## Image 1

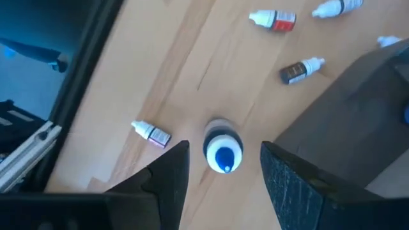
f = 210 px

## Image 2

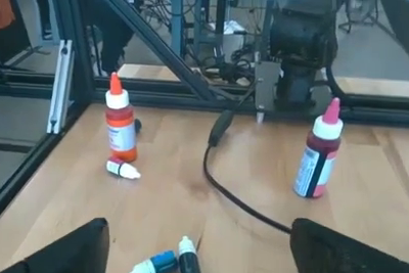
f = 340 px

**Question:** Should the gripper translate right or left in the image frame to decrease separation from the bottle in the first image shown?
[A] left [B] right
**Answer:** B

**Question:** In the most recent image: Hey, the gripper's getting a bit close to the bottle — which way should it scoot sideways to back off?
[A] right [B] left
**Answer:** B

